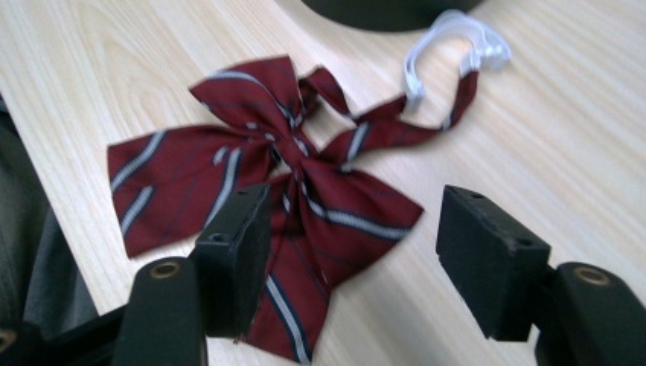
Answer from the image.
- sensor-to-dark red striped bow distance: 15.3 centimetres.
